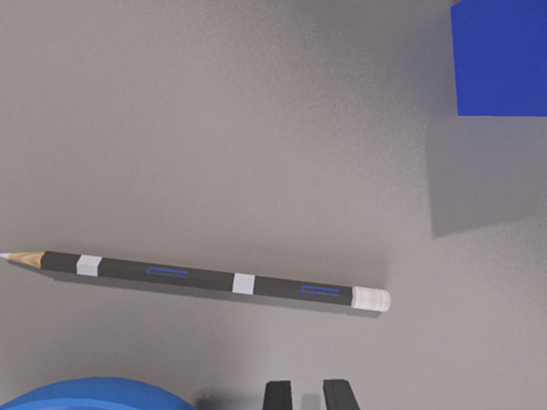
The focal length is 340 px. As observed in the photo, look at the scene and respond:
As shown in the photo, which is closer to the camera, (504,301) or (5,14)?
(5,14)

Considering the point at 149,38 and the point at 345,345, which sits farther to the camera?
the point at 345,345

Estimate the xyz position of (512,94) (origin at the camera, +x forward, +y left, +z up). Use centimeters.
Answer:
(8.5, -6.0, 2.8)

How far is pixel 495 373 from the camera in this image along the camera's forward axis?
138 millimetres

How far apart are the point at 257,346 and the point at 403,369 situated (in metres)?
0.060

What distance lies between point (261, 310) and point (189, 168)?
60 millimetres

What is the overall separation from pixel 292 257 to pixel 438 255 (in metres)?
0.054

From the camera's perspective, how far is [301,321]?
0.434ft

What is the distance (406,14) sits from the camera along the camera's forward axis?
0.104 m

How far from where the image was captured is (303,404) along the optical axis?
0.143 meters

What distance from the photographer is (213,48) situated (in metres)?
0.107

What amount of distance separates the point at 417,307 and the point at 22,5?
16.8cm

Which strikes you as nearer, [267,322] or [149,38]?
[149,38]

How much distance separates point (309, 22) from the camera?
105 millimetres

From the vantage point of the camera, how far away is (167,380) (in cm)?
14.0

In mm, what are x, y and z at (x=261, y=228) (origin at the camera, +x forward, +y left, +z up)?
(122, 4, -8)

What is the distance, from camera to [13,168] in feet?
0.383
